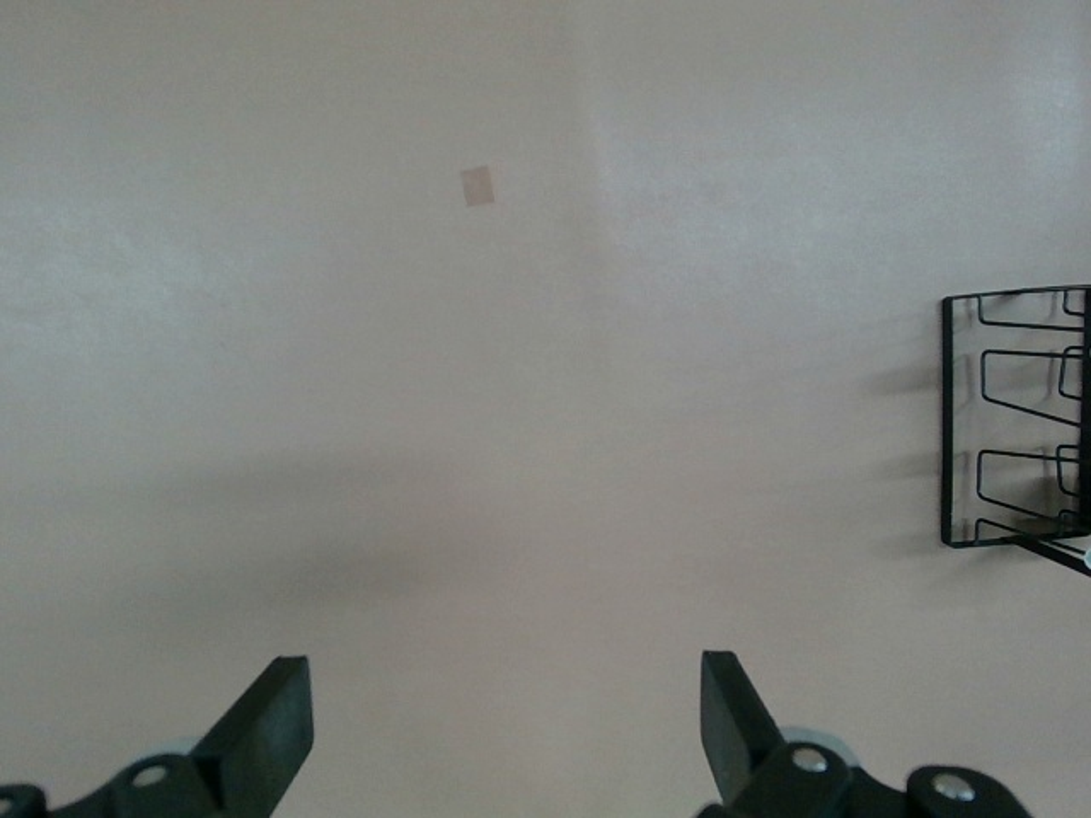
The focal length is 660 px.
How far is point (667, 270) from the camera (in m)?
0.562
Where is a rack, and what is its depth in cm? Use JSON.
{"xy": [1018, 418], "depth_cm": 59.0}
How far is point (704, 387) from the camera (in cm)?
57.7
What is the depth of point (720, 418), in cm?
58.1
